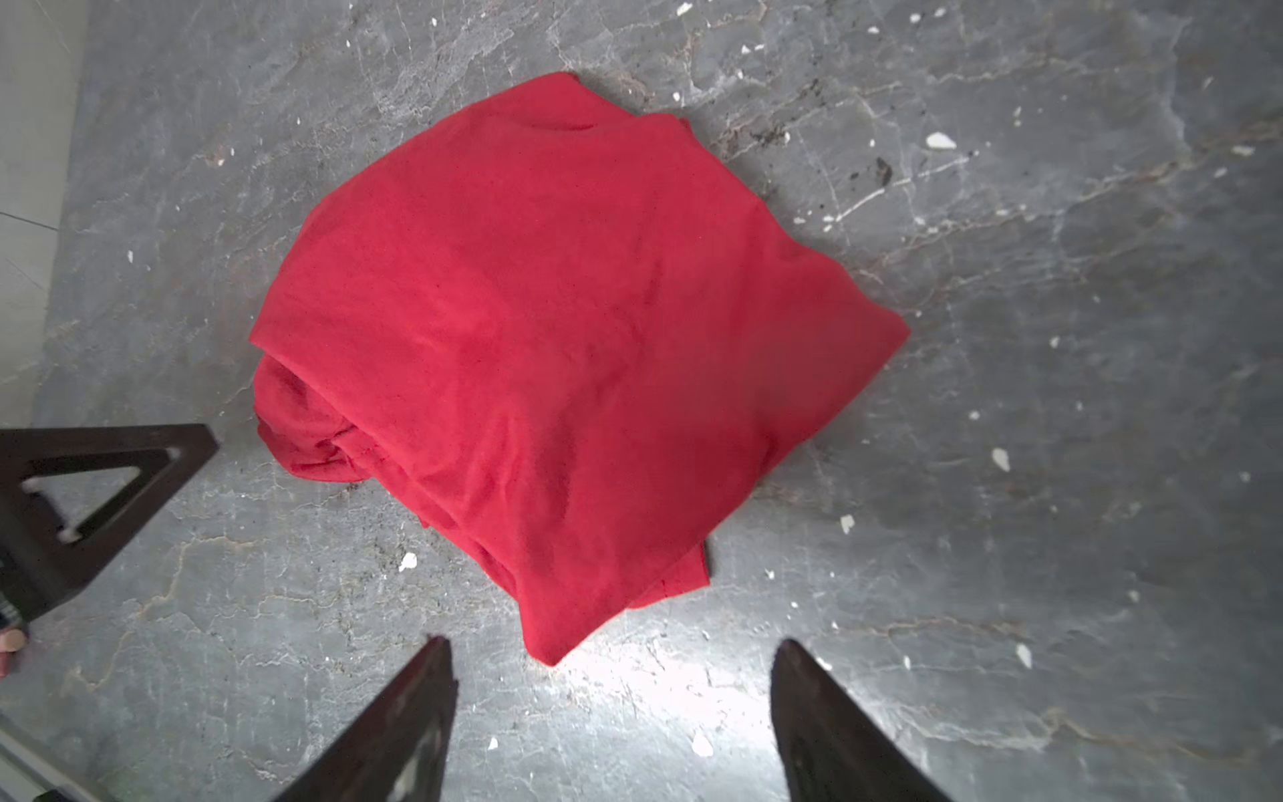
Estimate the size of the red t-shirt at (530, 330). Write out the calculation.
True size ≈ 20.0 cm
Endpoints: (347, 182), (742, 502)
Size in the image = sqrt((742 - 347)^2 + (502 - 182)^2) = 508 px
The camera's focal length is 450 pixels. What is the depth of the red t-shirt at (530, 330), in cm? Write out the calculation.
Distance = focal length * true size / size in the image = 450 * 20.0 / 508 = 17.7 cm
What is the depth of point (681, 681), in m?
0.178
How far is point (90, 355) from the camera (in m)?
0.384
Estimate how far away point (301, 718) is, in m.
0.254
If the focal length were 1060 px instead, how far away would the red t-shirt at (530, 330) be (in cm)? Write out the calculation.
Distance = focal length * true size / size in the image = 1060 * 20.0 / 508 = 41.7 cm
